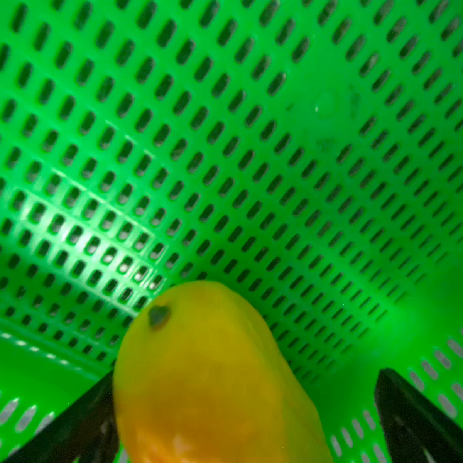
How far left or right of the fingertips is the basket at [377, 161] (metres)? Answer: Roughly 0.044 metres to the right for the basket at [377, 161].
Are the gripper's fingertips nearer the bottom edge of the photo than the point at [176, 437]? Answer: No.
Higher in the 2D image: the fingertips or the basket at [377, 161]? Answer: The basket at [377, 161] is higher in the 2D image.
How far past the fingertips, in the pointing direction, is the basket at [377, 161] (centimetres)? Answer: About 3.6 centimetres.
